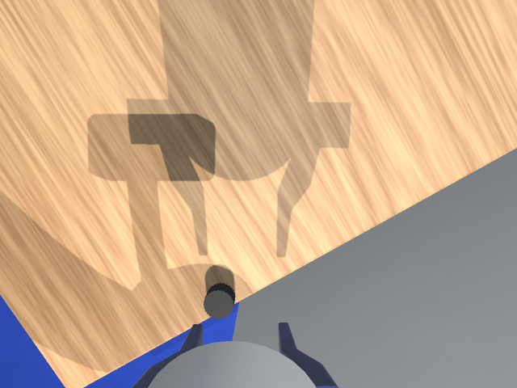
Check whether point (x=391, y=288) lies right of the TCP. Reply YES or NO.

YES

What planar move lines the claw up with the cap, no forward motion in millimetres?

left: 14 / up: 8

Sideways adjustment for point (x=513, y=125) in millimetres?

right: 158

